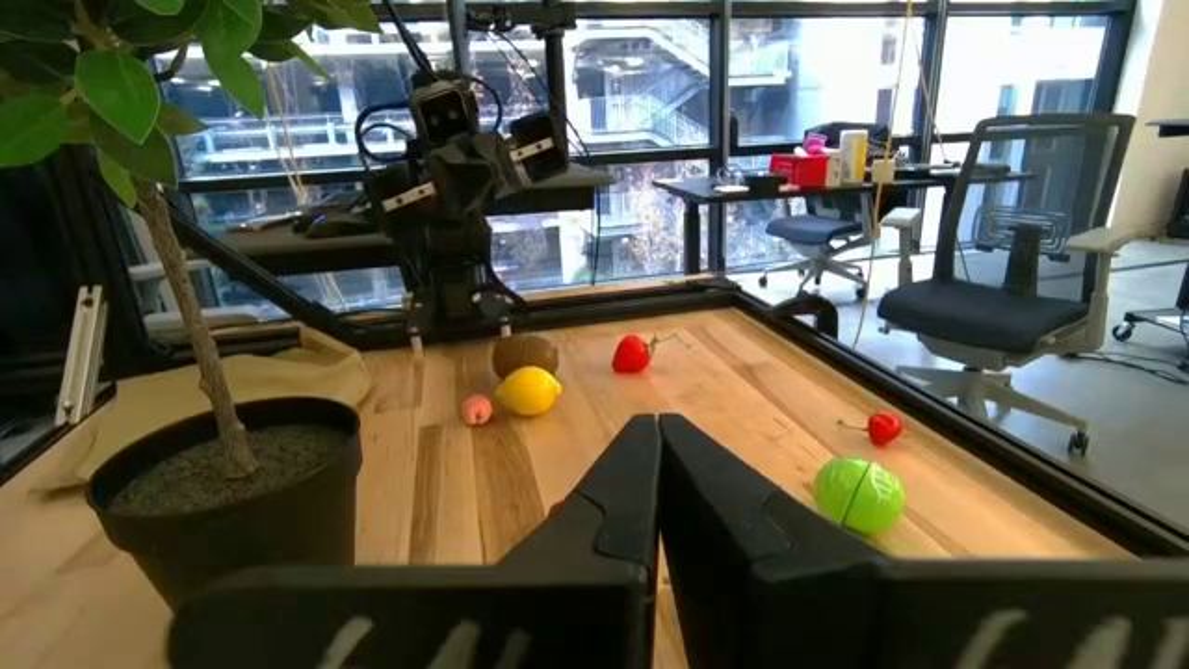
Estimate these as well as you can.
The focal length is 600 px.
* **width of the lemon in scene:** 4.7 cm.
